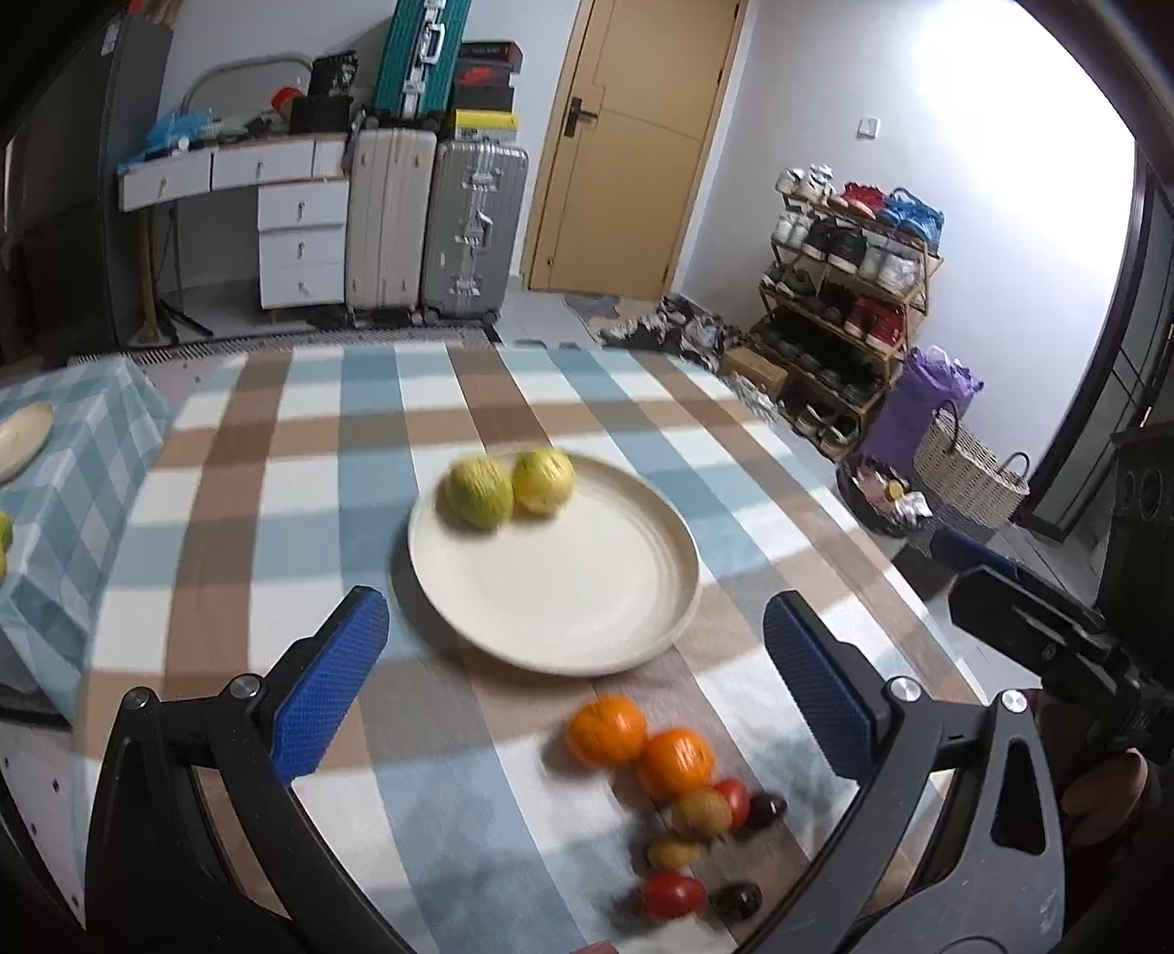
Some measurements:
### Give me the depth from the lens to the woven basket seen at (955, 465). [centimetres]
About 92.1 centimetres

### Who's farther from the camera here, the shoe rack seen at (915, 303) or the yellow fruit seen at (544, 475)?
The shoe rack

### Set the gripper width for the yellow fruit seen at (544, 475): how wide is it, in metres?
About 0.051 metres

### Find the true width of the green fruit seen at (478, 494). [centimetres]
About 5.3 centimetres

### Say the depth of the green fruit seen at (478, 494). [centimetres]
About 34.8 centimetres

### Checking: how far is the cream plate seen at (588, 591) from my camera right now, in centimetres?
About 34.9 centimetres

